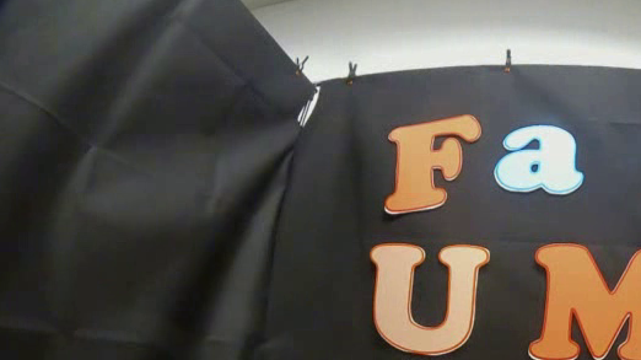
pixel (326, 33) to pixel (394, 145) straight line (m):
1.7
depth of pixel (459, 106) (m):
1.2
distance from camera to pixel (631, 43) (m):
1.6
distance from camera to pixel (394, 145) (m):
1.2
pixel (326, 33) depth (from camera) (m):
2.6
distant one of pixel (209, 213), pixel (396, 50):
pixel (396, 50)
